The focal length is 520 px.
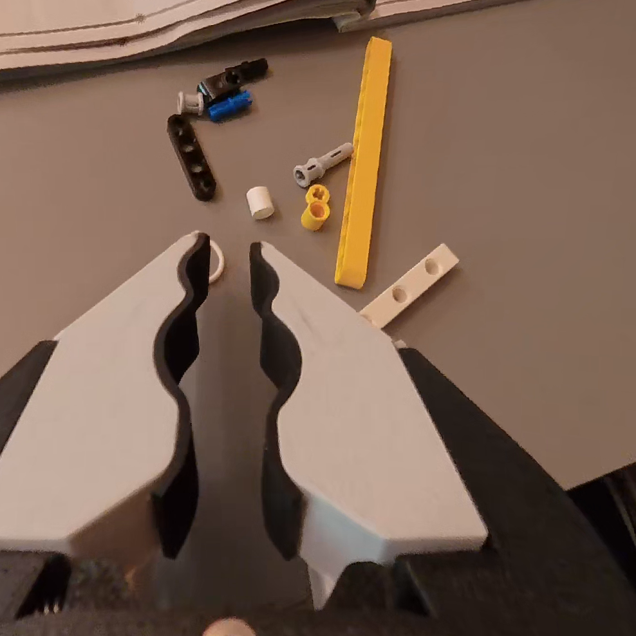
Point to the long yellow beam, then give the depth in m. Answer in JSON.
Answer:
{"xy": [363, 163], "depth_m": 0.180}

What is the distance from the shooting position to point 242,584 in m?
0.14

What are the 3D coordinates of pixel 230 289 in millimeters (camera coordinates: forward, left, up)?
(158, 29, 10)

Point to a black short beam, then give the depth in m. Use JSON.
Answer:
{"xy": [191, 156], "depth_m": 0.162}

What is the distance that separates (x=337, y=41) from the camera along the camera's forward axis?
203 millimetres

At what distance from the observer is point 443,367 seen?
175 millimetres

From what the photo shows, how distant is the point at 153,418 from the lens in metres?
0.08

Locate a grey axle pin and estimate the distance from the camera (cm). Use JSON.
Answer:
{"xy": [322, 163], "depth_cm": 17.6}

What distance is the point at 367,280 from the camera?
17.5cm

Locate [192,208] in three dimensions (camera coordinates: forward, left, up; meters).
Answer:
(0.162, 0.042, 0.036)

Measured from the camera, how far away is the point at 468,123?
0.691 ft

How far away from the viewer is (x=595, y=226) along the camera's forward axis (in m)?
0.21

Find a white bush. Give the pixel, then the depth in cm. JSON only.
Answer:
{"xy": [260, 201], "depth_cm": 16.3}

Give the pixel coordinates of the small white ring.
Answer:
(215,258)

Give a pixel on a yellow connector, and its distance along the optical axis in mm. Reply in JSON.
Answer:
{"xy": [315, 210], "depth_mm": 172}

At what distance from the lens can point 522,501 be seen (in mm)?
75
